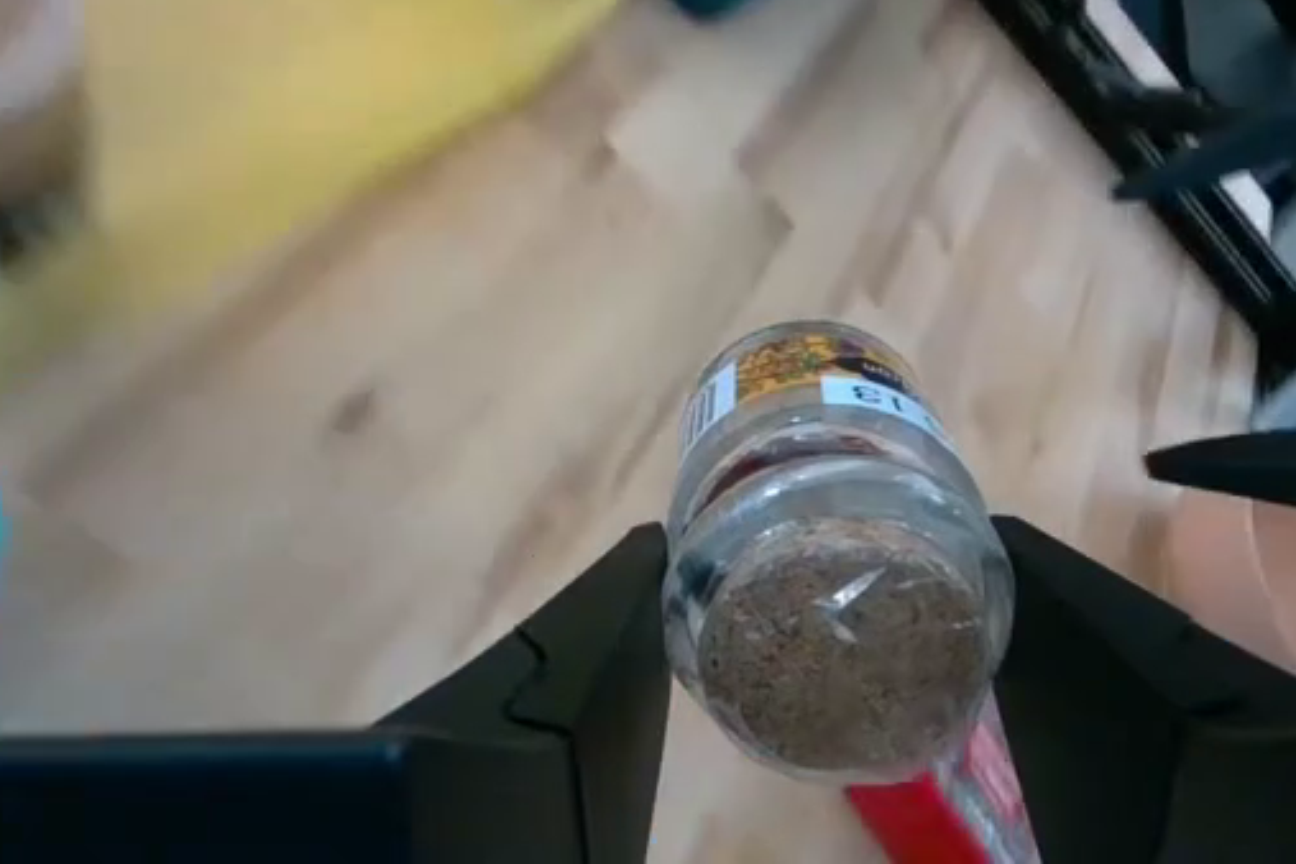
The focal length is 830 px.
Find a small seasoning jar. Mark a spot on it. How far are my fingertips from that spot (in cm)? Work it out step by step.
Where the fingertips would meet: at (822, 556), depth ≈ 11.0 cm
Small seasoning jar: at (837, 581), depth ≈ 8.0 cm
Forward = object depth - fingertip depth = 8.0 - 11.0 = -3.0 cm
Right of the fingertips ≈ -0.1 cm
Down from the fingertips ≈ -0.3 cm
Straight-line distance = √(forward² + right² + down²) = √((-3.0)² + (-0.1)² + (-0.3)²) = 3.0 cm
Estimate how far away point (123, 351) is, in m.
0.226
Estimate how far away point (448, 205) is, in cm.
29.3
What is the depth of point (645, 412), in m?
0.314
